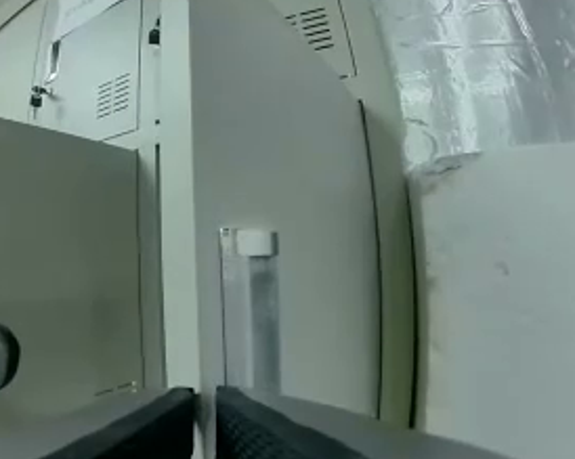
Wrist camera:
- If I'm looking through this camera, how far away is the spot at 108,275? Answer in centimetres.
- 34.1 centimetres
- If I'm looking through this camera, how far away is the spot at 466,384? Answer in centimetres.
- 26.2 centimetres
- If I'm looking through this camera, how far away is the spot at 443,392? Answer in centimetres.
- 27.3 centimetres
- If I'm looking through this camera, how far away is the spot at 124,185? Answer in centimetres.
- 37.5 centimetres
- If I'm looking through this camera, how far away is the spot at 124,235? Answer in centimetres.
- 37.0 centimetres
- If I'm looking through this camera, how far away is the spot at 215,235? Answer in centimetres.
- 11.5 centimetres
